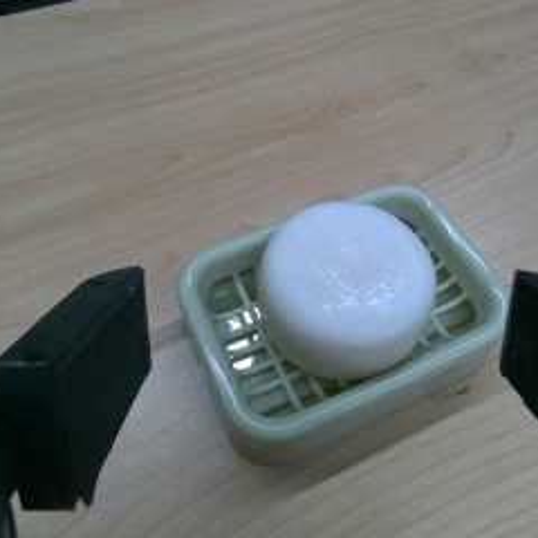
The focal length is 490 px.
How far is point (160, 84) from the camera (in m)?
0.30
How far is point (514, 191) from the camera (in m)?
0.26
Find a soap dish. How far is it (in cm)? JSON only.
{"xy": [290, 411], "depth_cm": 18.2}
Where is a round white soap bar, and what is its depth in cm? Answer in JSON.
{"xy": [346, 274], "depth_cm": 17.3}
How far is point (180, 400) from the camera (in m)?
0.20
